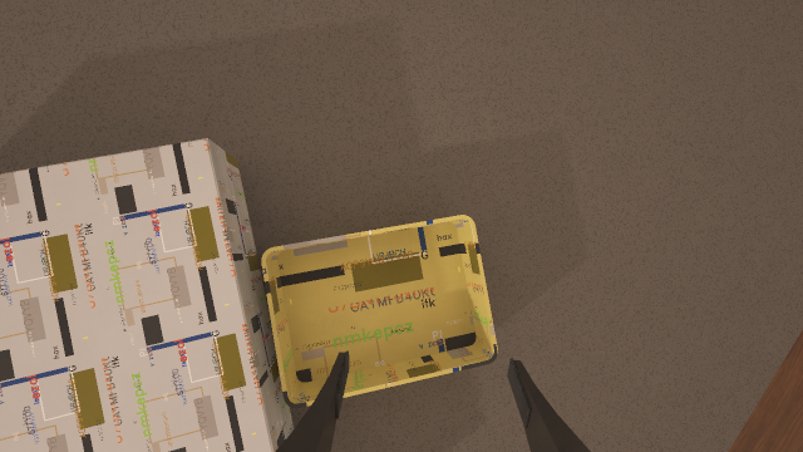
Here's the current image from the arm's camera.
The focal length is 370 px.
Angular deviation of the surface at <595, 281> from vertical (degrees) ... 90
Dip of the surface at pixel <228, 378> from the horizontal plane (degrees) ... 0
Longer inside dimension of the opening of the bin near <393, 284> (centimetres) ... 11.2
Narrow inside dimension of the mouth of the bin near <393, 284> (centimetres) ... 7.9
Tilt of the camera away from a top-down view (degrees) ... 8
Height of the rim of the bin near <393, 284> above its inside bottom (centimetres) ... 3.0
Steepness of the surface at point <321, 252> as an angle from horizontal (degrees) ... 0
